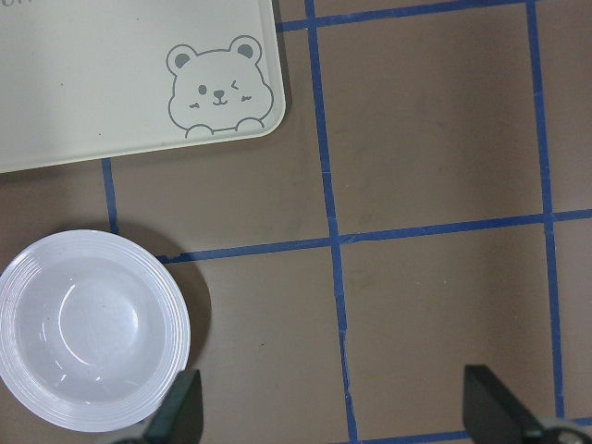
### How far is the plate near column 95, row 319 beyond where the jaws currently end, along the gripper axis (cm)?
Around 32.2cm

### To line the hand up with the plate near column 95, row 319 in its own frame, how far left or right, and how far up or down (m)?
0.244m to the left and 0.090m down

